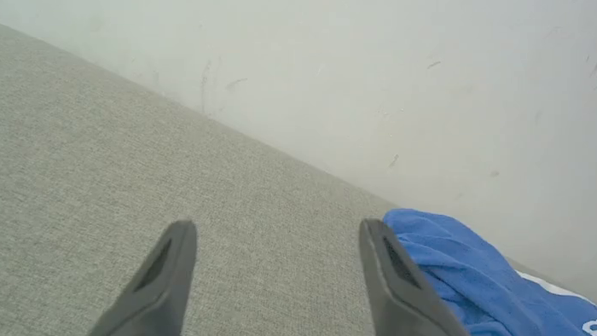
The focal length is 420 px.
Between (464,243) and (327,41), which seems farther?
(327,41)

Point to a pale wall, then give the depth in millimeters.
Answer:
(431, 2), 454 millimeters

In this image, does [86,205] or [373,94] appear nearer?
[86,205]

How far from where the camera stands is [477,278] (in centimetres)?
25.9

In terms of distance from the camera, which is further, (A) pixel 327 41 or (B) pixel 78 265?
(A) pixel 327 41

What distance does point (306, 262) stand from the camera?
0.870 feet

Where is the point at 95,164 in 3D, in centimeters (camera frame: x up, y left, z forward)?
(0.2, 12.4, 25.6)

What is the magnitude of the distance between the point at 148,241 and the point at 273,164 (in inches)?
6.39

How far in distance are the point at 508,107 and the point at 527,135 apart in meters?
0.04

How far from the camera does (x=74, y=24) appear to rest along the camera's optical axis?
1.629 feet

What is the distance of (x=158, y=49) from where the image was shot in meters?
0.50

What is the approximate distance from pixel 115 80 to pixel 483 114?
409mm

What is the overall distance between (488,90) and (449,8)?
0.11 metres

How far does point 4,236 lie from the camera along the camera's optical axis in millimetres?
188

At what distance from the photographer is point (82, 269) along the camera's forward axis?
0.628 feet

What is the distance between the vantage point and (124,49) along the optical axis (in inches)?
19.93

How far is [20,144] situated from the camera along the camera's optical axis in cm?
24.3

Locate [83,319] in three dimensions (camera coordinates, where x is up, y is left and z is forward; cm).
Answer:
(-6.3, 8.9, 17.3)
